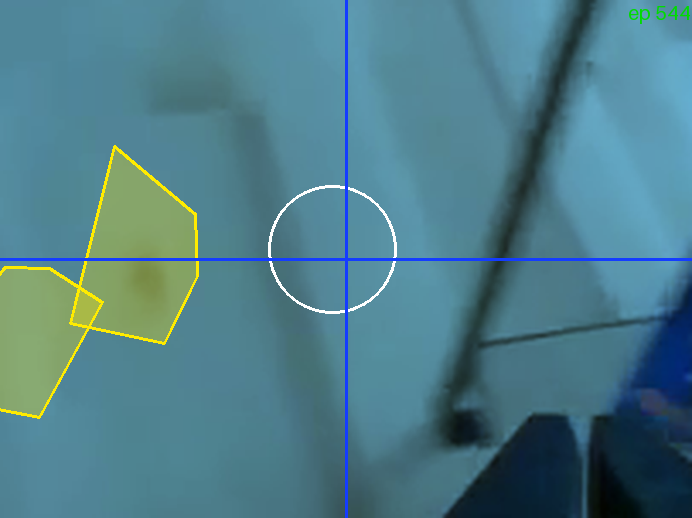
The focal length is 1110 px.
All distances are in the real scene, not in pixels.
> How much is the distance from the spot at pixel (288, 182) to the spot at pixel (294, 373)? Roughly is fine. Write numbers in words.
seventy-six millimetres
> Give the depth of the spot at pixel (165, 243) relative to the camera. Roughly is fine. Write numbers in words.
three hundred sixty-nine millimetres
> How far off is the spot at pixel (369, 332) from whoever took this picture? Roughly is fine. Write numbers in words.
three hundred fifty-eight millimetres
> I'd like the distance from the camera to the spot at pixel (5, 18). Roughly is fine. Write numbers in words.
four hundred twenty-one millimetres
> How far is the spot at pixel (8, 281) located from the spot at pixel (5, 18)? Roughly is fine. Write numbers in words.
one hundred sixteen millimetres
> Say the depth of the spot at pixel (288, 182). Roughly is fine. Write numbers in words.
three hundred ninety millimetres
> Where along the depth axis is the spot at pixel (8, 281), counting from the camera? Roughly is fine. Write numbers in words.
three hundred fifty-four millimetres
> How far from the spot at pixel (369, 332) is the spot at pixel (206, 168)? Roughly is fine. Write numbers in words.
eighty-three millimetres
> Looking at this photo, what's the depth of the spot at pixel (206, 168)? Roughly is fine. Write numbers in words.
three hundred ninety millimetres
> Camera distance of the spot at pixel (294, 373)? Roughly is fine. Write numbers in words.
three hundred forty-five millimetres
